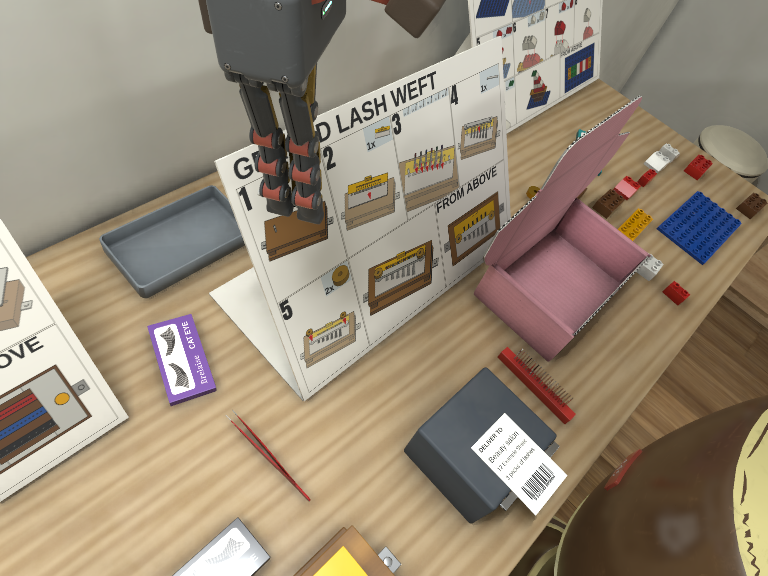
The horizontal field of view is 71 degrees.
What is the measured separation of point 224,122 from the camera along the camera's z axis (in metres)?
0.768

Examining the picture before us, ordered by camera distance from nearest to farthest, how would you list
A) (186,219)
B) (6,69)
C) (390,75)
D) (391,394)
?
(6,69) < (391,394) < (186,219) < (390,75)

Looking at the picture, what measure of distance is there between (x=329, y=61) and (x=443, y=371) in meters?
0.507

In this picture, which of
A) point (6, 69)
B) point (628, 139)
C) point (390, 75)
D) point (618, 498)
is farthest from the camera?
point (628, 139)

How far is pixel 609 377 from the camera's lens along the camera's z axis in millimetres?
746

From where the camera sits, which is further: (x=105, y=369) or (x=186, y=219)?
(x=186, y=219)

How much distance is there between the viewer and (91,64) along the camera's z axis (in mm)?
572

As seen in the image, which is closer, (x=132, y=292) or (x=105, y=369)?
(x=105, y=369)

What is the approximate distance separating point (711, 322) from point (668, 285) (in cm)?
126.4

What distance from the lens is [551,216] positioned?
78.4cm

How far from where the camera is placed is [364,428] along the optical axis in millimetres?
637

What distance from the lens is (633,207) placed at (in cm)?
96.0

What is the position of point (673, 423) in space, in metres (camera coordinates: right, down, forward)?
(0.884, 0.414, 1.645)

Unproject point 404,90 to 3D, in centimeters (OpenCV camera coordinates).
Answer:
(2.3, -21.9, 59.7)

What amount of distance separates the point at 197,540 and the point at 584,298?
1.999 feet

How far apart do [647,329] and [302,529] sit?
0.571 metres

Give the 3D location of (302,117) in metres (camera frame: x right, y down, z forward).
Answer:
(-0.051, -0.107, 0.337)

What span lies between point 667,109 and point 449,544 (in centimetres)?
215.9

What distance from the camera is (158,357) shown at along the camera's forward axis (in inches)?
24.64

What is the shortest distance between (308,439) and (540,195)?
391 millimetres

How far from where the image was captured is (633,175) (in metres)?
1.012

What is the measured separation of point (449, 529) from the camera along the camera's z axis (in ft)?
1.942

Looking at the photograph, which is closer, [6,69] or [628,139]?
[6,69]
